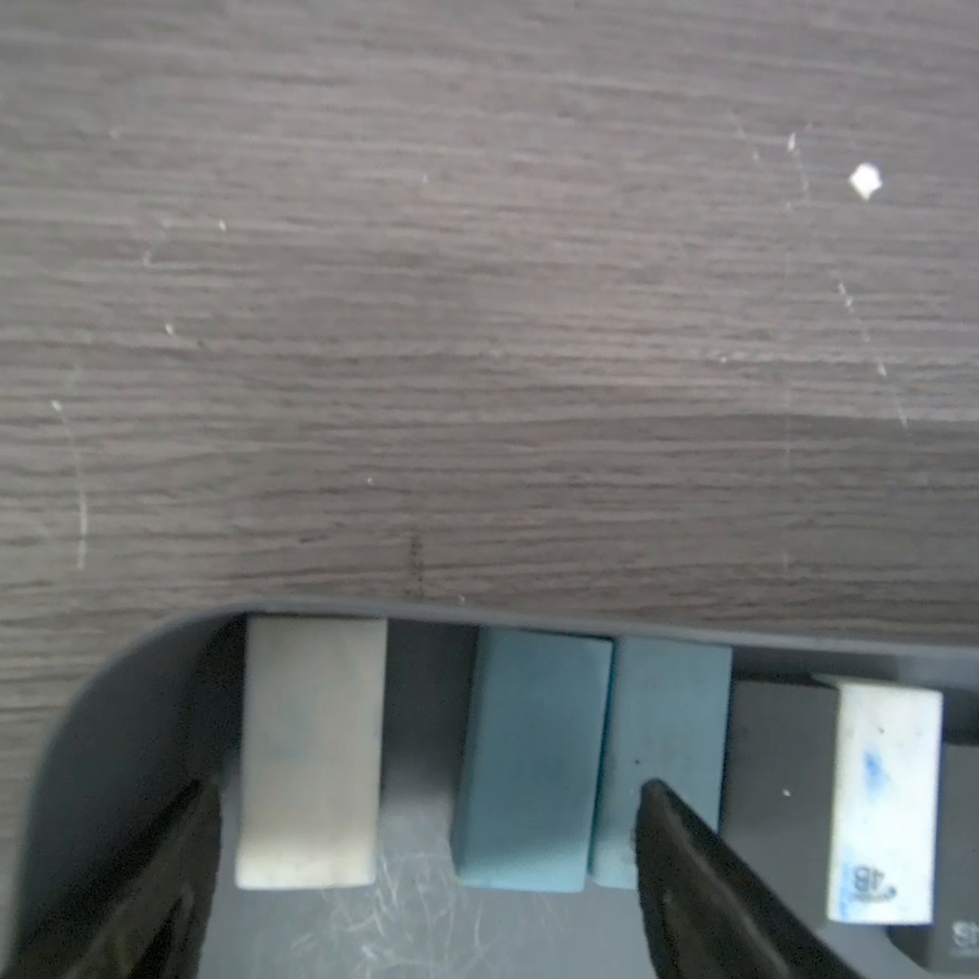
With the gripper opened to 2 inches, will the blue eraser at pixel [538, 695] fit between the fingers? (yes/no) Yes.
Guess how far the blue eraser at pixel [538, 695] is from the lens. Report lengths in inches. 4.1 inches.
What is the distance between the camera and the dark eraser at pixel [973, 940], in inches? 4.5 inches.
